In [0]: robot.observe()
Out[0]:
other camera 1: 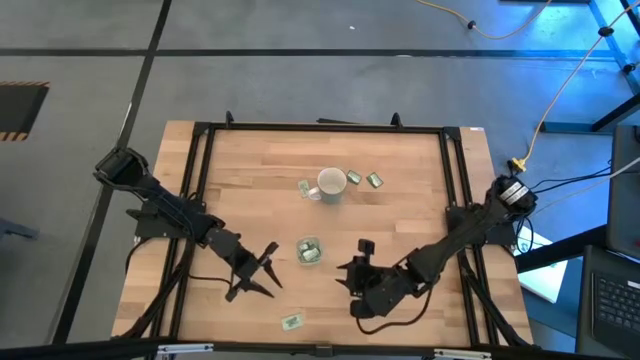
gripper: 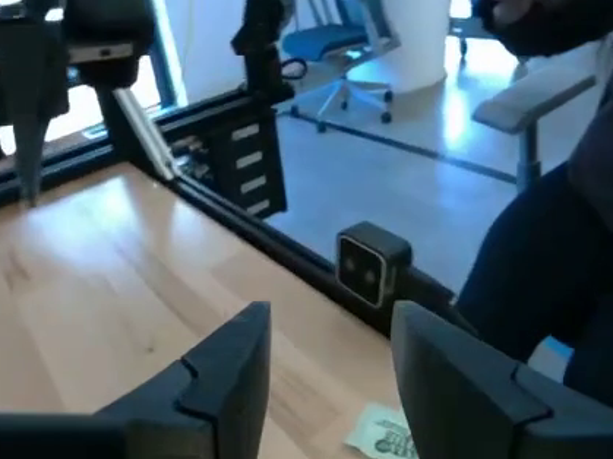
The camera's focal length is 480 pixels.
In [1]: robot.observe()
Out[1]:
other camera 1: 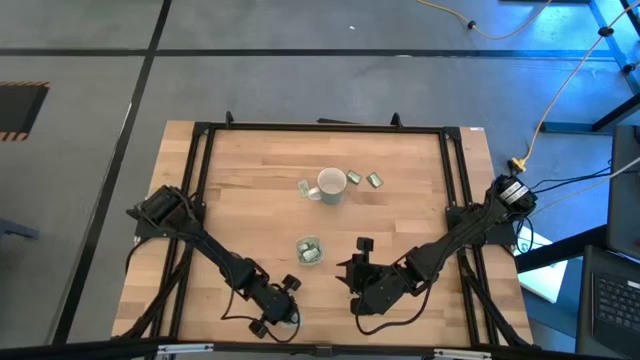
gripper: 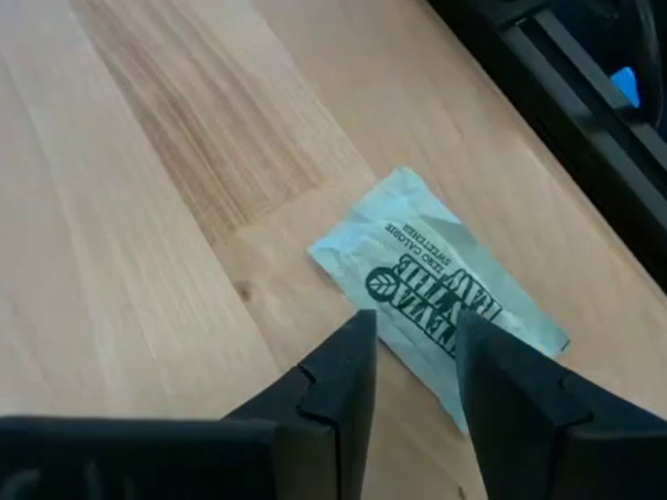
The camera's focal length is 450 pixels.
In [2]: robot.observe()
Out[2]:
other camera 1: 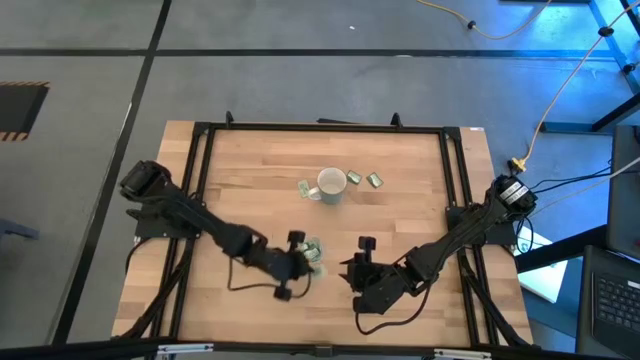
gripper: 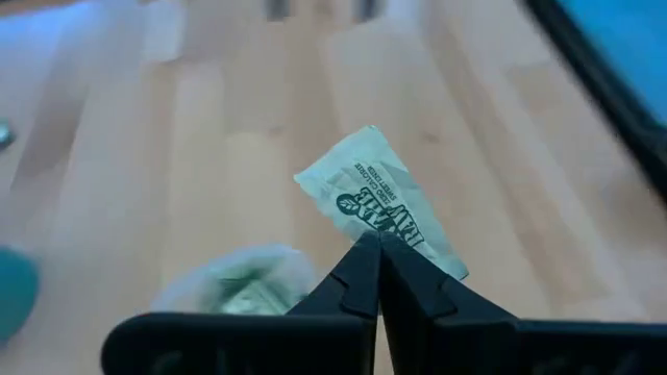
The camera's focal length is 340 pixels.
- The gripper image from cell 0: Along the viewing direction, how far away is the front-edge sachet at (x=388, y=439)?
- 9.9 inches
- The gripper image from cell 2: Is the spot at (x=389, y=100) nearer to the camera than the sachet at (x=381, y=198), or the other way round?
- The sachet at (x=381, y=198)
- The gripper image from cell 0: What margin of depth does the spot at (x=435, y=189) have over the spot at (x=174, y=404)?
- 88.0 inches
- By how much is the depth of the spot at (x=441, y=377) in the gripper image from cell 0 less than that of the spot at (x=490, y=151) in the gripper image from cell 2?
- 6.2 inches
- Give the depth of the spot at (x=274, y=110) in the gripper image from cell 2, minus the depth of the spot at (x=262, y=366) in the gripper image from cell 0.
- 7.7 inches
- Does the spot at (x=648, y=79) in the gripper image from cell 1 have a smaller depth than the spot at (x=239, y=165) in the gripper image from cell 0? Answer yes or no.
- Yes
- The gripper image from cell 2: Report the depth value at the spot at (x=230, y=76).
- 12.2 inches
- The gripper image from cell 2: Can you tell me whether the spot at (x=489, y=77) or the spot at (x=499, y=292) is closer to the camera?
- The spot at (x=499, y=292)
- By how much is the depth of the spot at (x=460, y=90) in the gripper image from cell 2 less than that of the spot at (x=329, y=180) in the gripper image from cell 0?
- 86.5 inches
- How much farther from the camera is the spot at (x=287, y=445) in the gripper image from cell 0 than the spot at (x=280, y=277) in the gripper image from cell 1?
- 5.8 inches
